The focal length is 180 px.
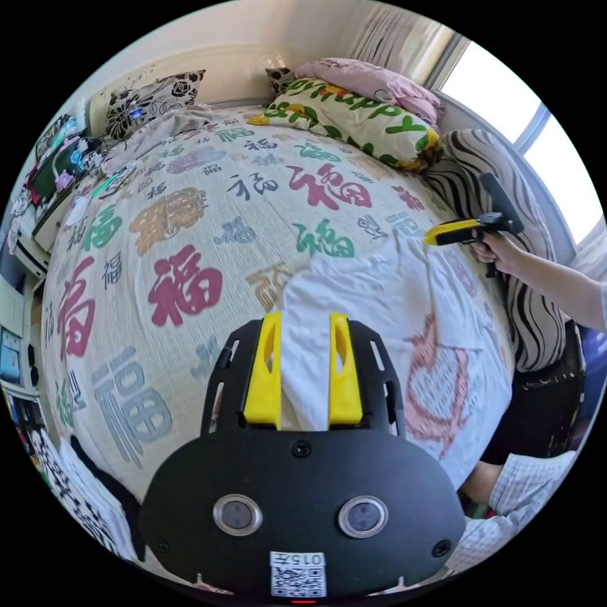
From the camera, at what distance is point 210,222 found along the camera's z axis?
317 mm

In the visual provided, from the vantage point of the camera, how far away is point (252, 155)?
44.3 cm

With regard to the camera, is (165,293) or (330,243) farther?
(330,243)

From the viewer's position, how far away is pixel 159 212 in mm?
309

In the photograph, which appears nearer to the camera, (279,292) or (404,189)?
(279,292)

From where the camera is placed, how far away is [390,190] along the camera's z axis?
52.1 cm

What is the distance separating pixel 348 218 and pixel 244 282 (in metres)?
0.29

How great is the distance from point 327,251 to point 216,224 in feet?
0.79

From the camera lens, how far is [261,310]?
10.95 inches

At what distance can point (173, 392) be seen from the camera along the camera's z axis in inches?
8.21

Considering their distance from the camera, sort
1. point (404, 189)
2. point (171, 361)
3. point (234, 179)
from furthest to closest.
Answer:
point (404, 189) → point (234, 179) → point (171, 361)

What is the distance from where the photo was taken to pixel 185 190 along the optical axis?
0.35 meters

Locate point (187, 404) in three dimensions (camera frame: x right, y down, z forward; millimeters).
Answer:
(-177, 141, 208)

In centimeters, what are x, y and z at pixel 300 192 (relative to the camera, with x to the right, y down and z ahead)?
(-1.4, -29.9, 39.4)

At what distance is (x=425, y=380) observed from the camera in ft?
0.95

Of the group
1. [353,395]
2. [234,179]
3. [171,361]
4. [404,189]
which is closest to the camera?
[353,395]

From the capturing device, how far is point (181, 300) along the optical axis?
0.26 meters

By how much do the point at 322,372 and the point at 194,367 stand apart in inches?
7.75

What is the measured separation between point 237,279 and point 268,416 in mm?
266

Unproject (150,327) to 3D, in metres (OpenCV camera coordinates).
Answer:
(-0.263, 0.029, 0.229)

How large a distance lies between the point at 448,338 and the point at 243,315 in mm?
446

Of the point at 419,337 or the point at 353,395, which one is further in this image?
the point at 419,337

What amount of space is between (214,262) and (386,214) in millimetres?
466
